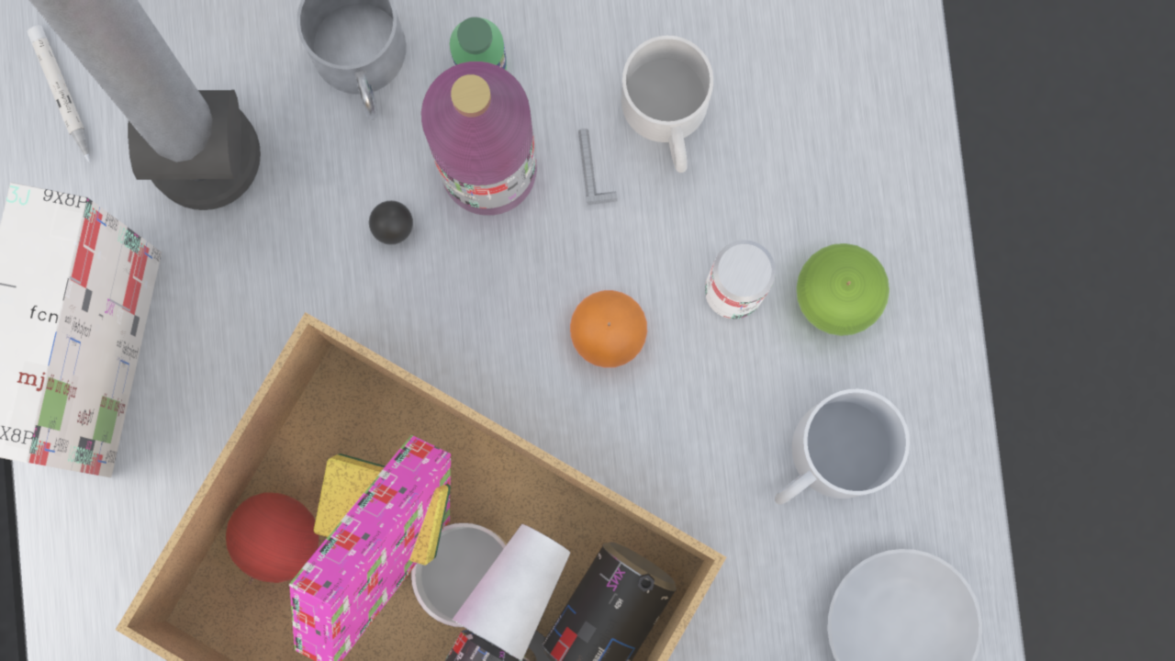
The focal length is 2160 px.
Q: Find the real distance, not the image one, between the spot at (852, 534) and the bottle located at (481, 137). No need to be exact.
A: 0.5 m
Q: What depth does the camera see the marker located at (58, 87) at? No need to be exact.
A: 2.0 m
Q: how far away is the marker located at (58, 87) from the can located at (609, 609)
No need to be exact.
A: 0.7 m
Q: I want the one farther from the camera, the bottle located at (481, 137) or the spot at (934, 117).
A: the spot at (934, 117)
